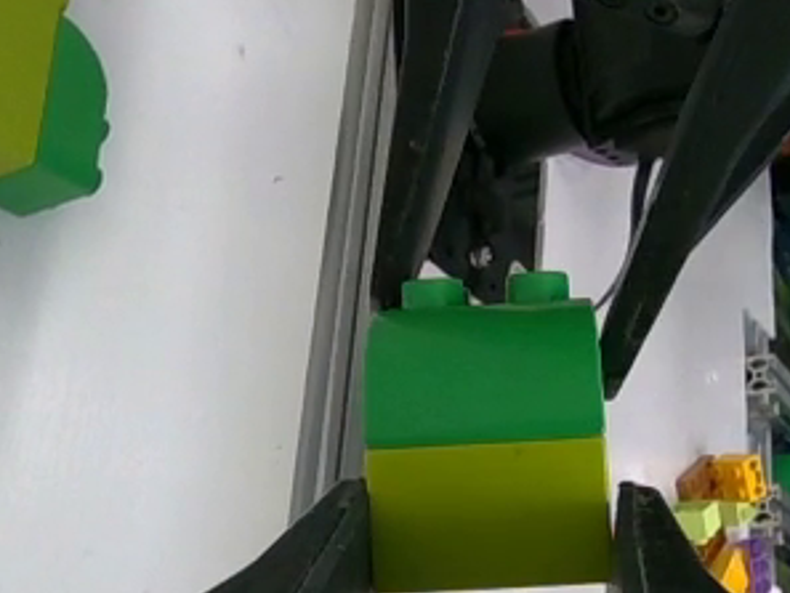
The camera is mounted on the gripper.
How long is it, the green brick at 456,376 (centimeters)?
That's around 3.1 centimeters.
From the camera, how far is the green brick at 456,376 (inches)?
The camera is 5.5 inches from the green brick at 456,376.
